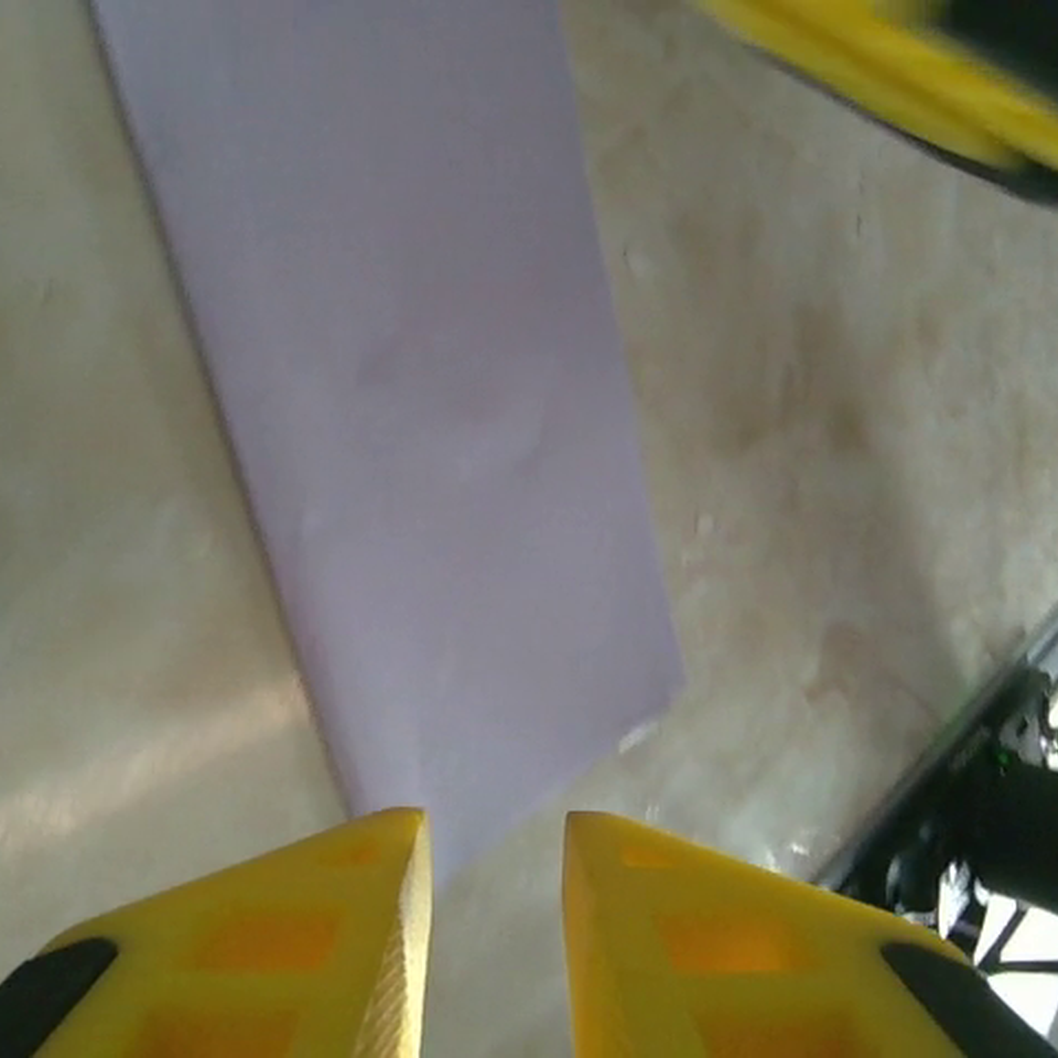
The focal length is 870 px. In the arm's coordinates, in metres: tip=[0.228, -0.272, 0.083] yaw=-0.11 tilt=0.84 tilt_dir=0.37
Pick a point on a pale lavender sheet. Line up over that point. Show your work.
Pale lavender sheet: pixel (364, 166)
Going straight down, the gripper lands at: (202, 710)
Gap right in the picture ~ 0.032 m
Gap up in the picture ~ 0.093 m
Picture right, in the arm's axes = (cos(yaw), sin(yaw)) = (cos(-0.11), sin(-0.11)) = (0.994, -0.110)
Picture up, in the arm's axes = (-sin(yaw), cos(yaw)) = (0.110, 0.994)
Move = gap right * picture right + gap up * picture up = 0.032 * (0.994, -0.110) + 0.093 * (0.110, 0.994) = (0.042, 0.089) m
Goal = tip + move = (0.228, -0.272) + (0.042, 0.089) = (0.270, -0.183) m
Length of the move = sqrt(0.042**2 + 0.089**2) = 0.098 m
Already lined up (within 0.02 m)? 0.098 >= 0.02, so no
